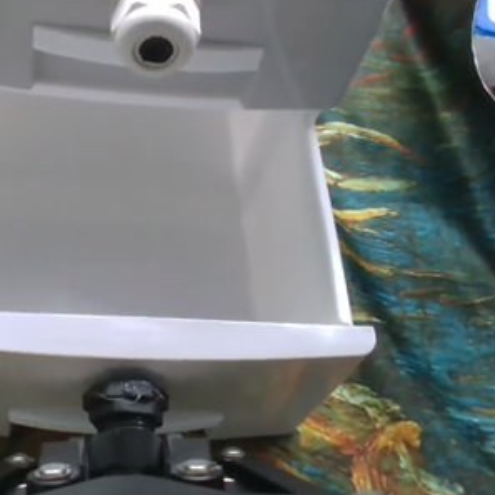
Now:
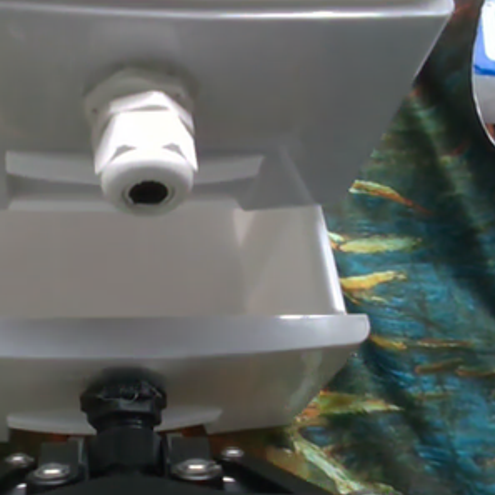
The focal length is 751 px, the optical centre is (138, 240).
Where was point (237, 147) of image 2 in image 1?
[239, 37]
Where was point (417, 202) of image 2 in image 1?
[415, 151]
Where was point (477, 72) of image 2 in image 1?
[478, 32]
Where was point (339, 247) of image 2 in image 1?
[336, 184]
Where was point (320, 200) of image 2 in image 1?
[315, 108]
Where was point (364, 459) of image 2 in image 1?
hidden
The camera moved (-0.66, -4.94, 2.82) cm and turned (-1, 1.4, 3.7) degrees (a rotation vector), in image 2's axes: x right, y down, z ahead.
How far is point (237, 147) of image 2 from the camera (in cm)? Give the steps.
In image 1: (239, 37)
Lens distortion: small
Without the rotation = (239, 37) rotated by (1, -1.4, -3.7) degrees = (207, 18)
Parallax in y = 18 - 147 = -129 px
Pixels from centre = 18 - 240 = -222 px
Depth = (focal length · move down - pixels from centre · move ahead) / parallax = (751 · (-4.94) - (-222) · 2.82) / (-129) = (-3709.94 - (-626.04)) / (-129) = -3083.9 / (-129) = 23.9 cm
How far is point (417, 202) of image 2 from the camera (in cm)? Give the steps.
In image 1: (415, 151)
Lens distortion: small
Without the rotation = (415, 151) rotated by (1, -1.4, -3.7) degrees = (388, 121)
Parallax in y = 121 - 202 = -81 px
Pixels from centre = 121 - 240 = -119 px
Depth = (focal length · move down - pixels from centre · move ahead) / parallax = (751 · (-4.94) - (-119) · 2.82) / (-81) = (-3709.94 - (-335.58)) / (-81) = -3374.36 / (-81) = 41.7 cm
